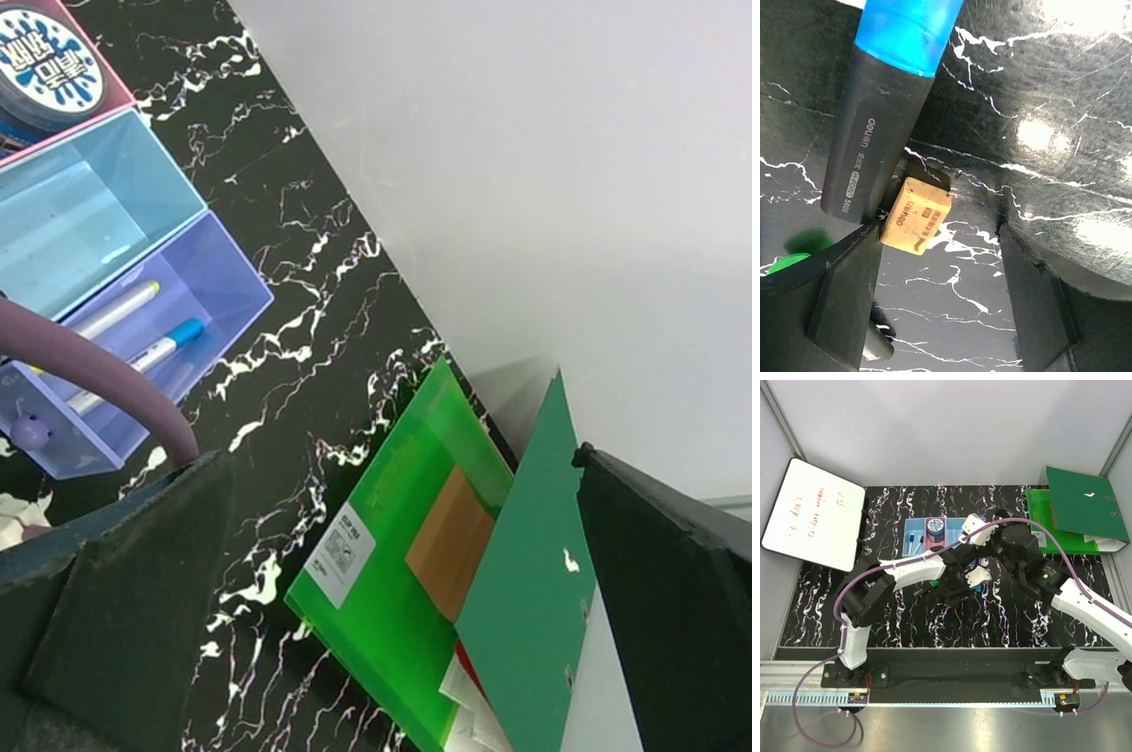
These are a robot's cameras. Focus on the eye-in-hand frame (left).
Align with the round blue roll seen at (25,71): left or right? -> Left
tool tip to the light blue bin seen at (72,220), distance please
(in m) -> 0.357 m
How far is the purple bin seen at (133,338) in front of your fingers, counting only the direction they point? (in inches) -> 8.4 in
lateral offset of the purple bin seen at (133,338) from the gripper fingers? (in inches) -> Left: 7.3 in
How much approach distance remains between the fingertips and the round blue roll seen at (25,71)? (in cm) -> 25.8 cm
